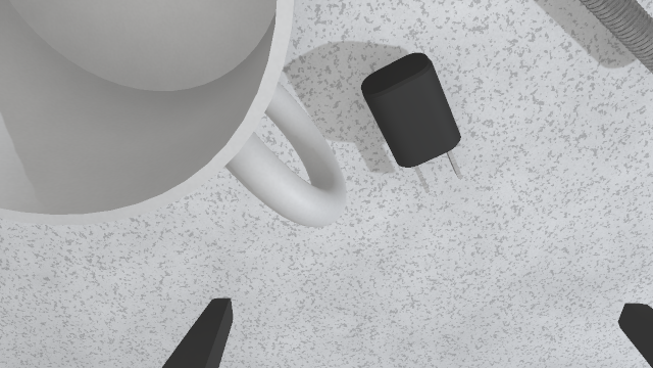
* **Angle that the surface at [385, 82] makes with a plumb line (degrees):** 0
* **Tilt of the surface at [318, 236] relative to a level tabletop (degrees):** 0
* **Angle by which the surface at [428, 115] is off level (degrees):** 1
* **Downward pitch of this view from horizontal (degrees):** 58
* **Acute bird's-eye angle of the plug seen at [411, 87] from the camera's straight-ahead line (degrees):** 25
